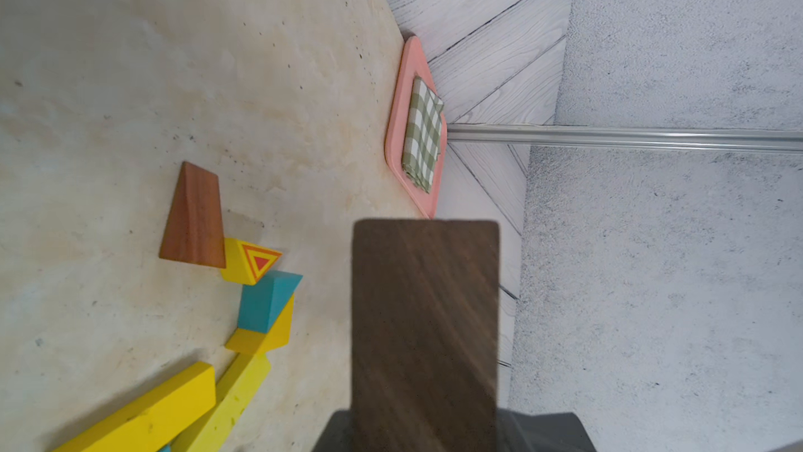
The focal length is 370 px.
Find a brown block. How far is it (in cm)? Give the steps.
Position in the image: (191, 243)
Edge pixels: (191, 263), (207, 171)
Size in pixels = sqrt((207 - 191)**2 + (263 - 171)**2) = 93 px
Real size ~ 6.0 cm
Distance from the camera = focal length * real size / size in pixels = 370 * 6.0 / 93 = 23.9 cm
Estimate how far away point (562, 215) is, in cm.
81.3
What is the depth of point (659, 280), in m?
0.74
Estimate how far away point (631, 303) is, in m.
0.74
